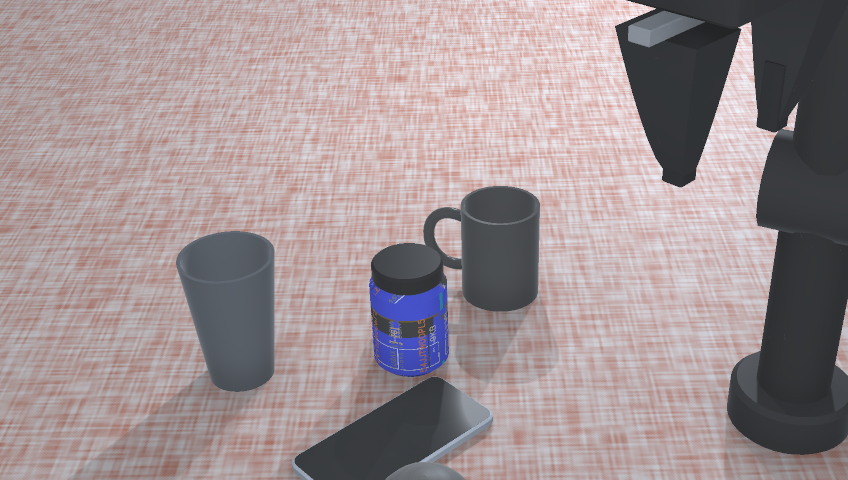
What is the direct line distance between the phone at (397, 434) and the jar at (409, 309) (millimeters)?
95
distance from the cup at (232, 306) to the mug at (494, 247) (millimeters)?
229
Report the point-to-point distance between pixel (10, 201) and pixel (54, 434). Measure in millimeters.
397
please estimate depth for the mug at (494, 247)
Measure in millimeters.
951
